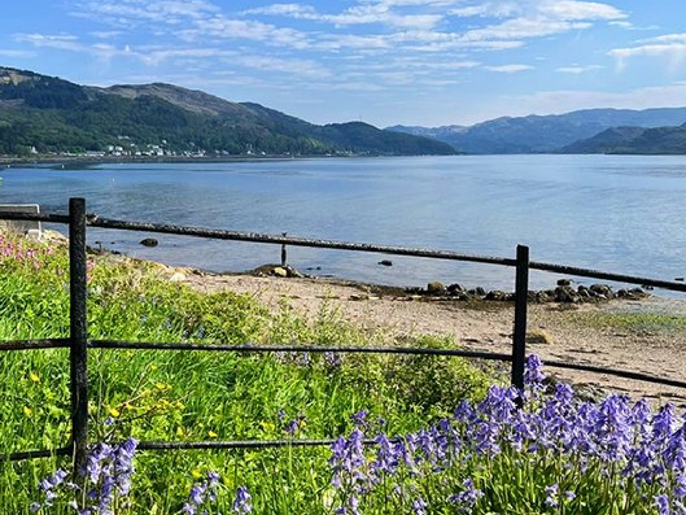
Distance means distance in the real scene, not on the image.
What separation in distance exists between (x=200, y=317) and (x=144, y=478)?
18.1ft

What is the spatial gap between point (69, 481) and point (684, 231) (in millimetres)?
62086

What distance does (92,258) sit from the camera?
547 inches

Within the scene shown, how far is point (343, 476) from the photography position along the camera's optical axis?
337cm

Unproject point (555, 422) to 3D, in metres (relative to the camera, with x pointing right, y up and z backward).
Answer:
(0.86, -0.67, -3.39)

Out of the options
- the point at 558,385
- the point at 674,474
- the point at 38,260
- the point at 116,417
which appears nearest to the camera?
the point at 674,474

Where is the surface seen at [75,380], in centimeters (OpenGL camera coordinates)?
(-128, -59, -408)

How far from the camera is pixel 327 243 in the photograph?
4928 millimetres

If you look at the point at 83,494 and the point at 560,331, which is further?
the point at 560,331

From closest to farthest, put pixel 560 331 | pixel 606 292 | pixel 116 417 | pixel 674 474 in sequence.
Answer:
pixel 674 474 → pixel 116 417 → pixel 560 331 → pixel 606 292

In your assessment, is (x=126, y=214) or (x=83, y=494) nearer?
(x=83, y=494)

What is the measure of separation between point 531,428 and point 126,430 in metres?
3.00

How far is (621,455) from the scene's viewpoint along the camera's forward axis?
3078mm

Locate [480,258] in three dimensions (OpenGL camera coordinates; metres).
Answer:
(0.81, -0.01, -4.96)

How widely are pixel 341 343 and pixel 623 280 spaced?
567 cm

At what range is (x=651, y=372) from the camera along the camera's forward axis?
19.5m

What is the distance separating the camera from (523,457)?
134 inches

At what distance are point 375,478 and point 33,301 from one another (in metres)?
6.34

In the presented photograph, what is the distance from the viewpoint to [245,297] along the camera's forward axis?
1127cm

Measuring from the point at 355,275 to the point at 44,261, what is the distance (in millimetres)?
26080

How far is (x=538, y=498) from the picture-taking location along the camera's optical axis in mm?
3179

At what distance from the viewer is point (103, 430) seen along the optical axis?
4.81m
